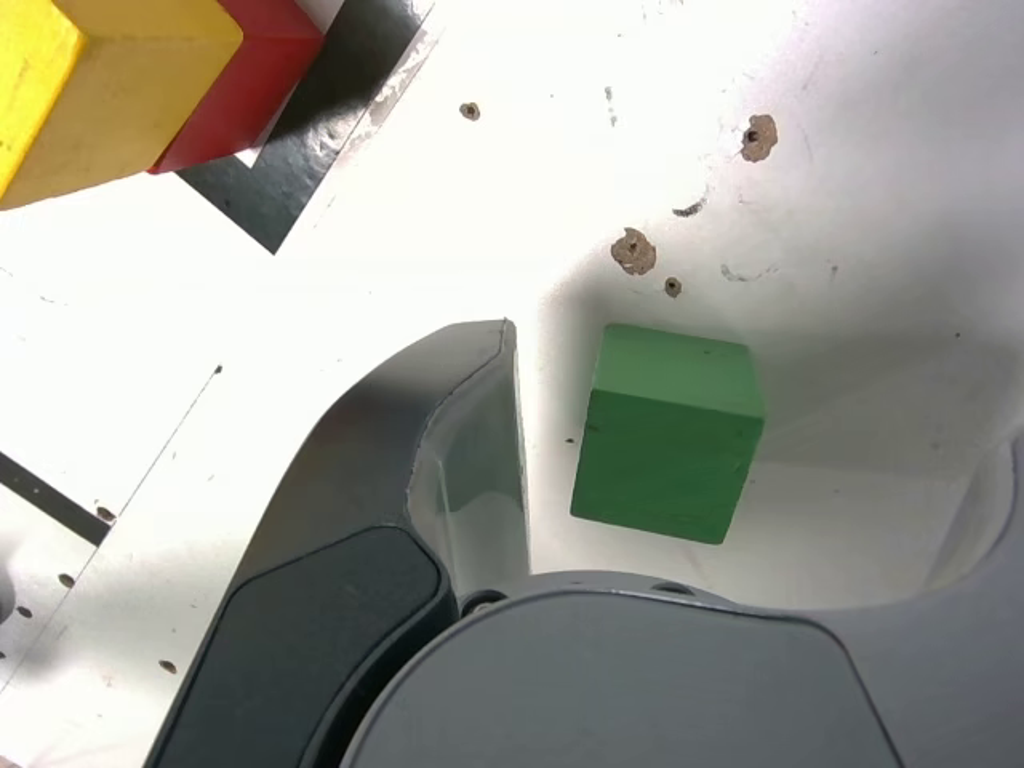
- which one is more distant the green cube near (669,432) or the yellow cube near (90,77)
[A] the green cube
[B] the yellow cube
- A
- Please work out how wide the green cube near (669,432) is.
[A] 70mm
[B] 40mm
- B
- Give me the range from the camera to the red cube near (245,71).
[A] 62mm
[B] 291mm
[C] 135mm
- C
